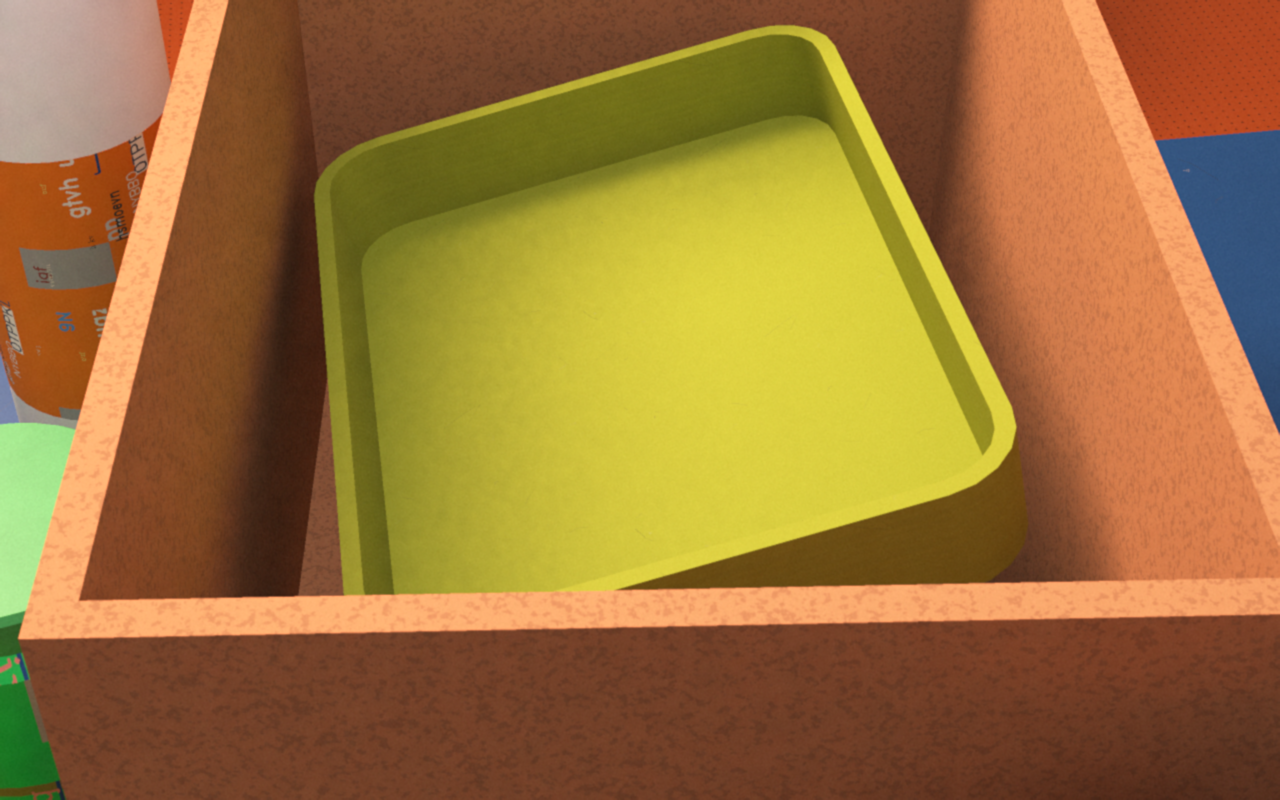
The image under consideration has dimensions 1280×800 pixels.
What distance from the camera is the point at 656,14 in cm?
70.6

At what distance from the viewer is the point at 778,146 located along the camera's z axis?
0.685m

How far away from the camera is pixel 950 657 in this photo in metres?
0.385

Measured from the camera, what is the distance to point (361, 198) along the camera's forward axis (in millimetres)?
685

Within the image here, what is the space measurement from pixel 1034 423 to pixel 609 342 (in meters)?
0.137

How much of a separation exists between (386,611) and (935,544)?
7.16 inches

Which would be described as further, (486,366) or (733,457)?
(486,366)

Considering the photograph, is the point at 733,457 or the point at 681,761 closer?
the point at 681,761

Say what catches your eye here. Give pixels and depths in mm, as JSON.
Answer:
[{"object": "tray", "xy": [655, 344], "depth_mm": 621}]

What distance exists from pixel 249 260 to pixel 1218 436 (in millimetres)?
296

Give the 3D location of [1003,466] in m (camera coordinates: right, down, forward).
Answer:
(0.095, 0.017, 0.503)

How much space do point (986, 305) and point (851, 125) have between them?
3.34 inches

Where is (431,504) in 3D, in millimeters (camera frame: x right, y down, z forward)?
(-63, 32, 589)

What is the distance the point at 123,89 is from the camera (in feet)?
2.022

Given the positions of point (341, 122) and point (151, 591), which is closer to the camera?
point (151, 591)

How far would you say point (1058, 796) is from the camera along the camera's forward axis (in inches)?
16.36

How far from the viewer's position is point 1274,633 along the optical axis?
0.383m

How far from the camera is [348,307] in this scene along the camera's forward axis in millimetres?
632
